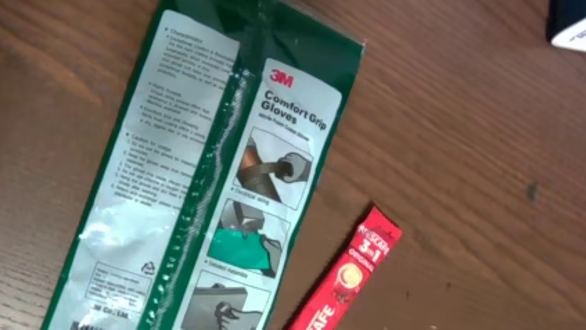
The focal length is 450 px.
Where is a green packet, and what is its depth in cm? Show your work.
Pixel: (244, 74)
Endpoints: (95, 180), (291, 249)
Span in the image = sqrt((291 - 95)^2 + (249 - 180)^2) = 208 px
Actual span ≈ 13.2 cm
Distance = focal length * actual span / span in the image = 450 * 13.2 / 208 = 28.6 cm
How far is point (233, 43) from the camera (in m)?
0.282
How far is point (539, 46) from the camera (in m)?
0.365
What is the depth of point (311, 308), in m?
0.313
